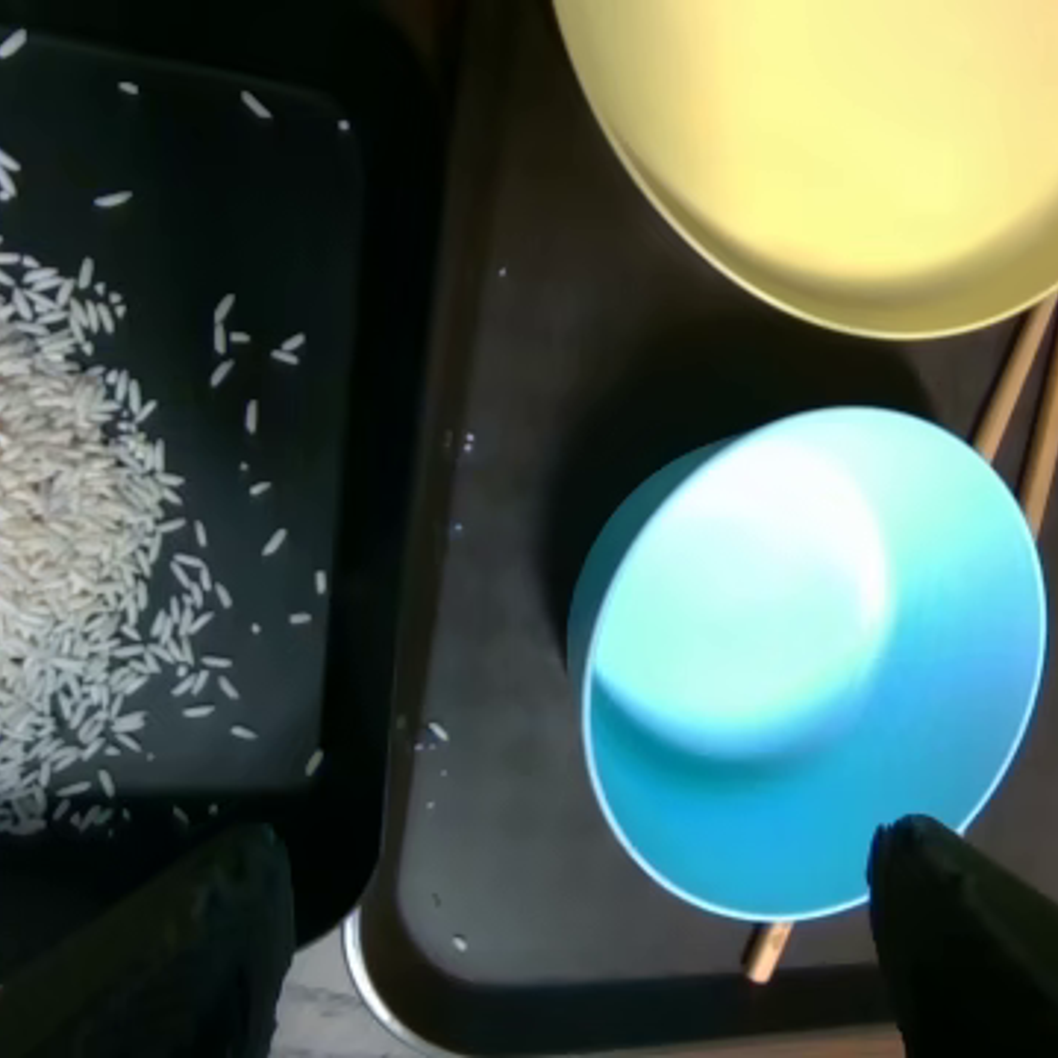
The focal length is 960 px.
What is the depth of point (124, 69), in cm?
18.8
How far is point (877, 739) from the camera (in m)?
0.26
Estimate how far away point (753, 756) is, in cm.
26.3
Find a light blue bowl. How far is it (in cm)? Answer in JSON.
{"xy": [806, 621], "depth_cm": 26.1}
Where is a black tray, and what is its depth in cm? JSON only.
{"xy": [283, 210], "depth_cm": 20.3}
